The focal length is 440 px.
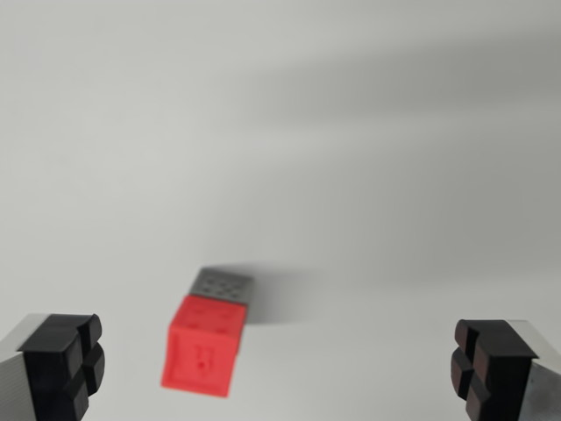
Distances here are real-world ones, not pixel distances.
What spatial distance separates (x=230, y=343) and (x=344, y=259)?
14.7 centimetres

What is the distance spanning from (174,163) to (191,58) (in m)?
0.09

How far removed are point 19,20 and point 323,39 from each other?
26.0 centimetres

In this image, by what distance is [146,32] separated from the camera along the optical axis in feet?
1.25

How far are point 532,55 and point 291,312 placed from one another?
320 millimetres

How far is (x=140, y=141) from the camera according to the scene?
407mm

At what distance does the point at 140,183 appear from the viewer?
41.7cm

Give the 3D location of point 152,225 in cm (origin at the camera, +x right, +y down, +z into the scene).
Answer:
(-13.1, 1.4, 42.8)

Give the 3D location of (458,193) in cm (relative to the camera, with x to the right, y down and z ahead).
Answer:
(15.9, -1.7, 41.4)

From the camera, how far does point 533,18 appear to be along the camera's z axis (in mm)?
374

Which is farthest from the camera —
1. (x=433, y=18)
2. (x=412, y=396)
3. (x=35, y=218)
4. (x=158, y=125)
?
(x=412, y=396)

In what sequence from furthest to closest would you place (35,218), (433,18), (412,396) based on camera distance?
(412,396)
(35,218)
(433,18)

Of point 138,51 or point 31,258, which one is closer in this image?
point 138,51

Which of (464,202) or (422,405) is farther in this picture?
(422,405)

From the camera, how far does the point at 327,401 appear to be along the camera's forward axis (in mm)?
477

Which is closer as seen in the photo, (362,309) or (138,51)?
(138,51)

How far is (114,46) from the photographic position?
38.6 centimetres

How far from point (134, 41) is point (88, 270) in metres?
0.22

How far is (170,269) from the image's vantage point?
1.444 feet

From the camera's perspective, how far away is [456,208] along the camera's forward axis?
1.372ft

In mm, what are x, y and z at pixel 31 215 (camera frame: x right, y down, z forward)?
(-245, 3, 428)

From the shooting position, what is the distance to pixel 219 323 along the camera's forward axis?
0.35 meters

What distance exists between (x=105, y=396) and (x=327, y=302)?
26.1 centimetres
